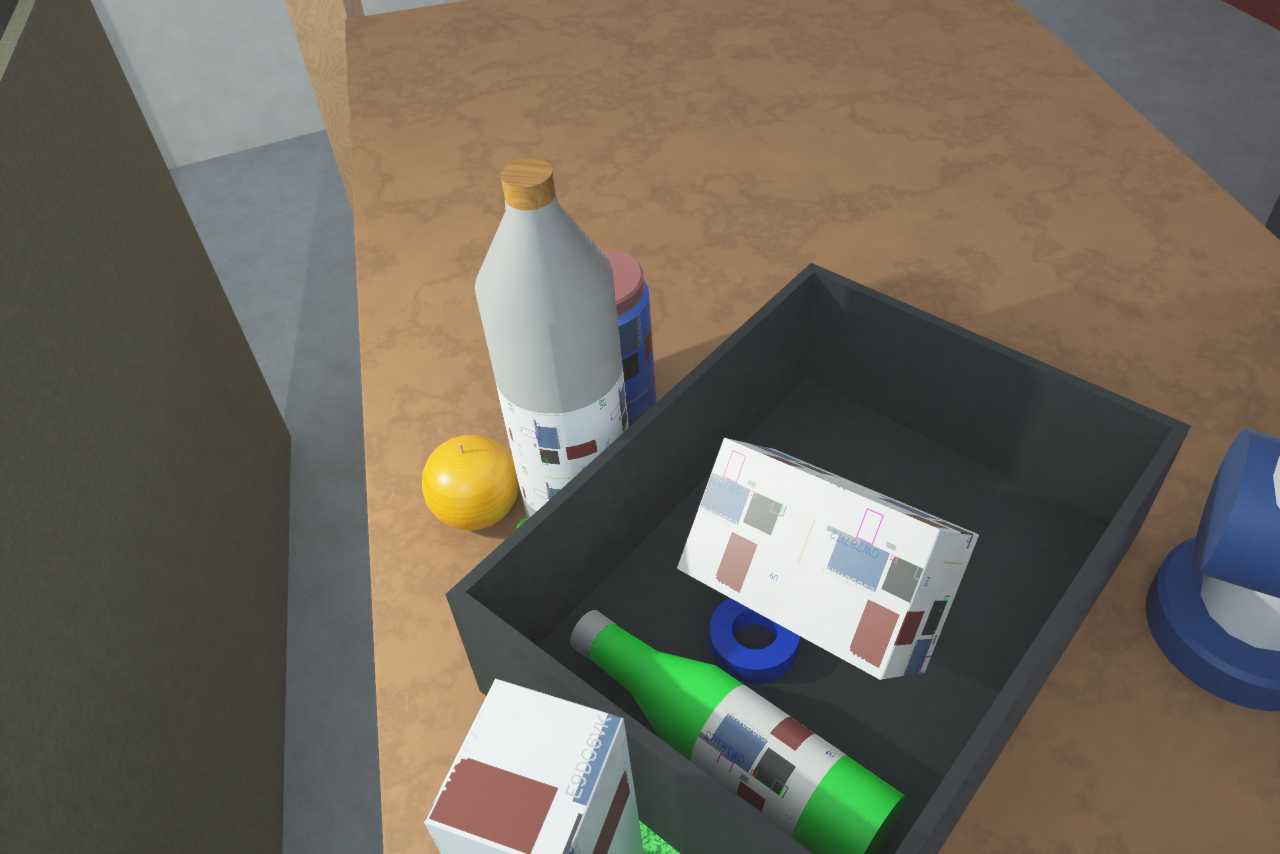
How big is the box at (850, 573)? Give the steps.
Physical size ≈ 17.3 cm
Opposite edges: (698, 510), (947, 614)
Size in the image = √((947 − 698)² + (614 − 510)²) = 270 px
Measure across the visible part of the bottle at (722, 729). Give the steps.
Physical size ≈ 23.4 cm
Opposite edges: (574, 627), (883, 841)
Size in the image = √((883 − 574)² + (841 − 627)²) = 376 px
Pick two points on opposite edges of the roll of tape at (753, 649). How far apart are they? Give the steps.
Physical size ≈ 6.1 cm
Opposite edges: (710, 625), (789, 669)
Size in the image = √((789 − 710)² + (669 − 625)²) = 90 px
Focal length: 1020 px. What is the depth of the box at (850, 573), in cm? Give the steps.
Distance from the camera = focal length × physical size ÷ size in the image = 1020 × 17.3 ÷ 270 = 65.4 cm
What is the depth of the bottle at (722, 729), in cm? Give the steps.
Distance from the camera = focal length × physical size ÷ size in the image = 1020 × 23.4 ÷ 376 = 63.5 cm
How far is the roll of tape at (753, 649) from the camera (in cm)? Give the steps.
Distance from the camera = focal length × physical size ÷ size in the image = 1020 × 6.1 ÷ 90 = 69.1 cm
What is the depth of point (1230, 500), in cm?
60.8
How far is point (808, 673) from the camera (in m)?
0.701
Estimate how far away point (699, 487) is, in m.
0.819
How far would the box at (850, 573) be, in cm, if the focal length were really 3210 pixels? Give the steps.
Distance from the camera = focal length × physical size ÷ size in the image = 3210 × 17.3 ÷ 270 = 205.7 cm
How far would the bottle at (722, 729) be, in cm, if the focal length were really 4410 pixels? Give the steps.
Distance from the camera = focal length × physical size ÷ size in the image = 4410 × 23.4 ÷ 376 = 274.5 cm
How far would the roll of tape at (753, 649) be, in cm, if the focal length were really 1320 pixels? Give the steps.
Distance from the camera = focal length × physical size ÷ size in the image = 1320 × 6.1 ÷ 90 = 89.5 cm
